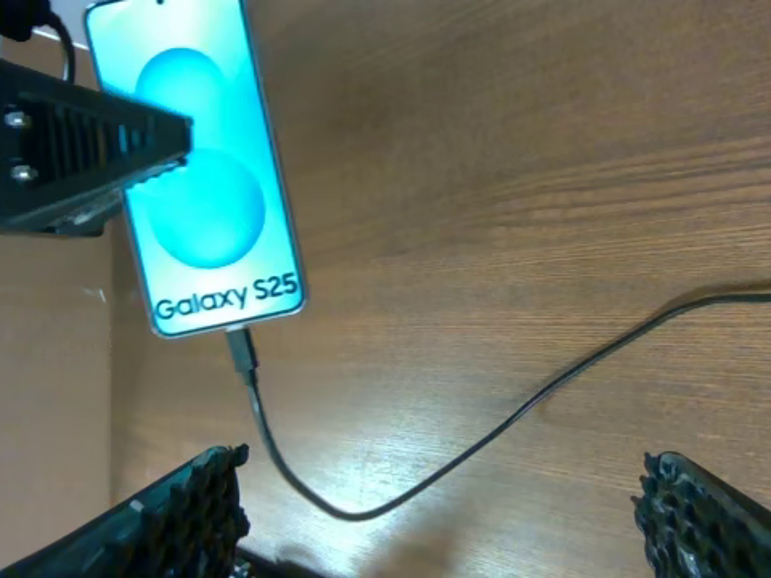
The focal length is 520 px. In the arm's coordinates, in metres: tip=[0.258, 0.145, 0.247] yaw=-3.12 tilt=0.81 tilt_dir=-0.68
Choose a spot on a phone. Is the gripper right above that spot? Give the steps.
Phone: at (171, 45)
Going straight down, the gripper lands at: (722, 371)
Error right in the image ≈ -0.161 m
Error up in the image ≈ 0.144 m
Image right, in the arm's axes = (cos(yaw), sin(yaw)) = (cos(-3.12), sin(-3.12)) = (-1.000, -0.022)
Image up, in the arm's axes = (-sin(yaw), cos(yaw)) = (0.022, -1.000)
Move = error right × image right + error up × image up = -0.161 × (-1.000, -0.022) + 0.144 × (0.022, -1.000) = (0.164, -0.140) m
Target = tip + move = (0.258, 0.145) + (0.164, -0.140) = (0.422, 0.005) m
Length of the move = √(0.164² + (-0.140)²) = 0.216 m
Lined up (within 0.02 m)? 0.216 ≥ 0.02, so no
